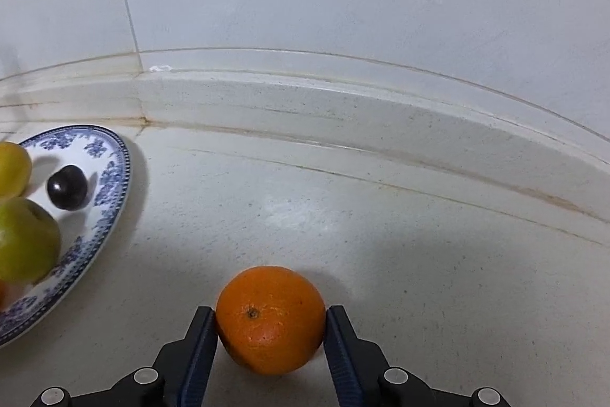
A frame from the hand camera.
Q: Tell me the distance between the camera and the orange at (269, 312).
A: 4.1 inches
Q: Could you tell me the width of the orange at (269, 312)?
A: 1.5 inches
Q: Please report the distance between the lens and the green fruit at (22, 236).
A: 5.1 inches
